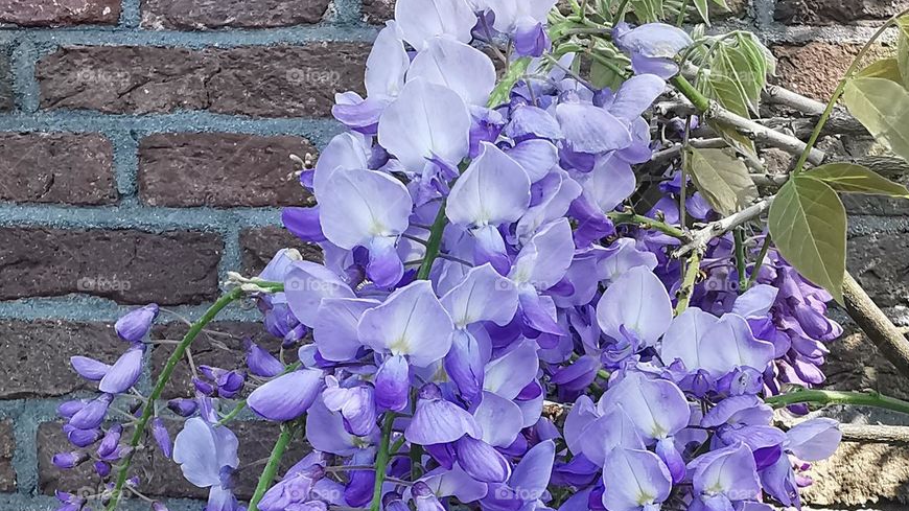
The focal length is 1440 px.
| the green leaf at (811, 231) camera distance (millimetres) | 584 |
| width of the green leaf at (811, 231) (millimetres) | 30 |
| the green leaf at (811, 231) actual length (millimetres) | 54 |
